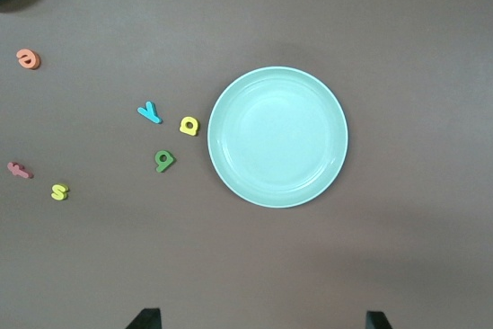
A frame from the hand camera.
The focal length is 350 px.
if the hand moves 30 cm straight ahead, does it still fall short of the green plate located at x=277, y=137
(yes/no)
Yes

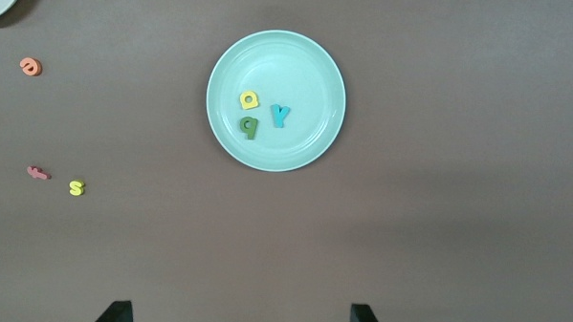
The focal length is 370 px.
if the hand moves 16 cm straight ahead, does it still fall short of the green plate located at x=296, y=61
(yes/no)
Yes

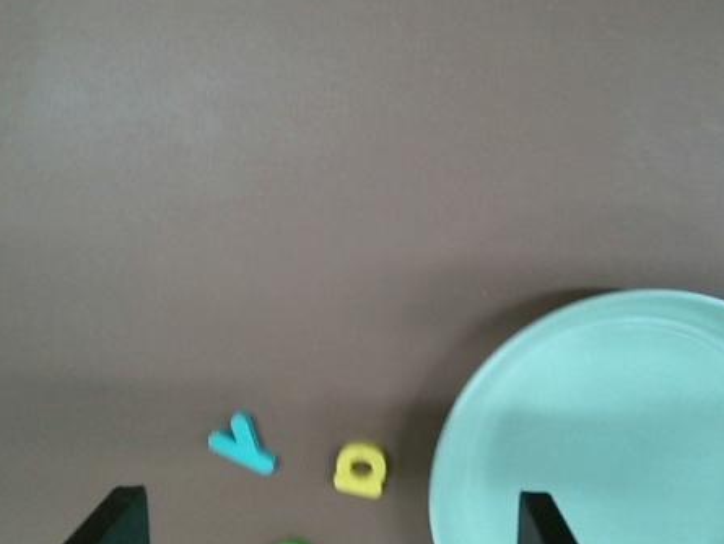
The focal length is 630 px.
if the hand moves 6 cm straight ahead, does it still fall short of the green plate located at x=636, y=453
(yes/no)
Yes

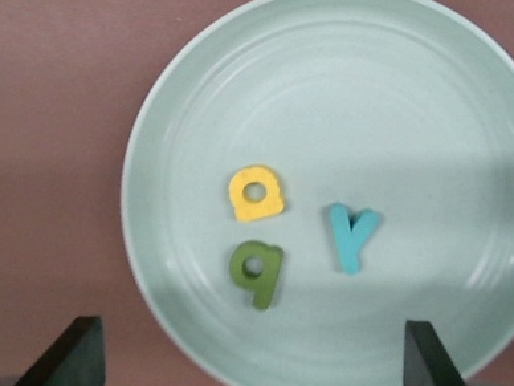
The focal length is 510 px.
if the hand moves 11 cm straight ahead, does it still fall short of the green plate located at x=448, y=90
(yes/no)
No

